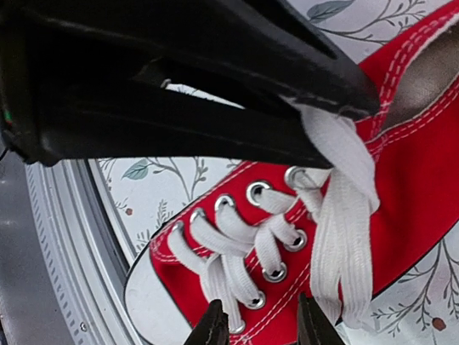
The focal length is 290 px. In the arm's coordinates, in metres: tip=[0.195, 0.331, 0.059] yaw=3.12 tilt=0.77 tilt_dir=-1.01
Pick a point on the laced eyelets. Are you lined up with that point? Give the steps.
Laced eyelets: pixel (274, 275)
Where the gripper would land if lowered vertically: (284, 296)
Gap right in the image ≈ -0.003 m
Gap up in the image ≈ 0.009 m
Image right, in the arm's axes = (cos(yaw), sin(yaw)) = (cos(3.12), sin(3.12)) = (-1.000, 0.022)
Image up, in the arm's axes = (-sin(yaw), cos(yaw)) = (-0.022, -1.000)
Move = gap right * image right + gap up * image up = -0.003 * (-1.000, 0.022) + 0.009 * (-0.022, -1.000) = (0.003, -0.009) m
Goal = tip + move = (0.195, 0.331) + (0.003, -0.009) = (0.198, 0.322) m
Length of the move = sqrt(0.003^2 + (-0.009)^2) = 0.009 m
Lined up (within 0.02 m)? 0.009 < 0.02, so yes
